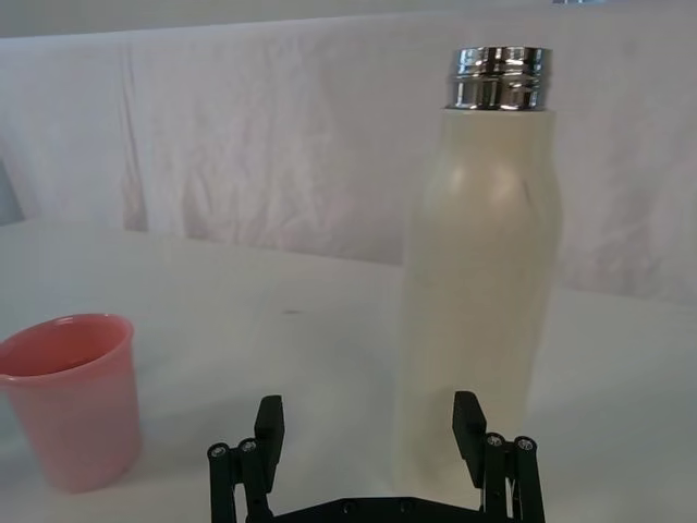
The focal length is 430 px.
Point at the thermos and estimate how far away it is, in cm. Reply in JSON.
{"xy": [485, 274], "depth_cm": 17.0}
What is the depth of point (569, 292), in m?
0.490
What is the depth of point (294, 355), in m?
0.369
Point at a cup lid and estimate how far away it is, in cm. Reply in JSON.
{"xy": [500, 80], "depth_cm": 16.3}
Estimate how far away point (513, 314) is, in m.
0.176
